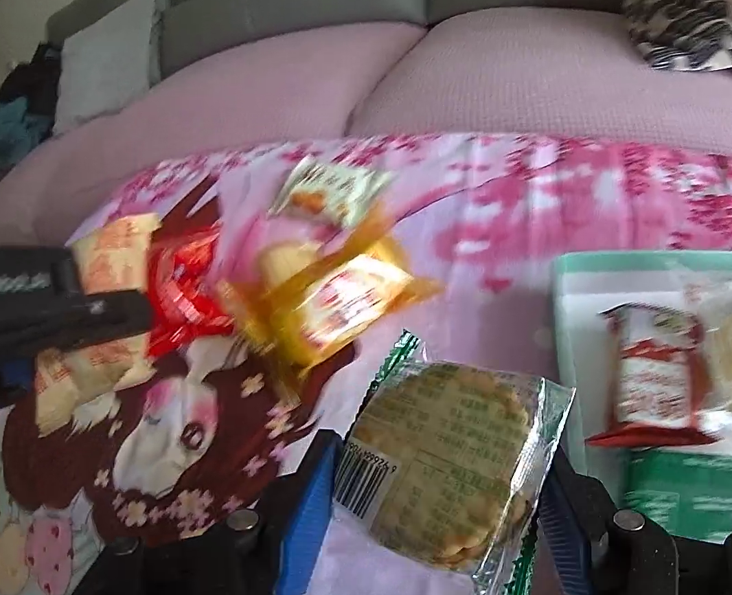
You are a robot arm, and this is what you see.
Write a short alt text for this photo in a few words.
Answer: Robot gripper holding wrapped round crackers
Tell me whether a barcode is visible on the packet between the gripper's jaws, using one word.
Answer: Yes
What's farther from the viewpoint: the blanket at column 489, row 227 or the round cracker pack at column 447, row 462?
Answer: blanket
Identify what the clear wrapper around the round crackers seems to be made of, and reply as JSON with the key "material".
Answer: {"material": "plastic"}
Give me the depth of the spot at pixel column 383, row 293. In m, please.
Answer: 0.204
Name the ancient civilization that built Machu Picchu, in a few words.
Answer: The Inca
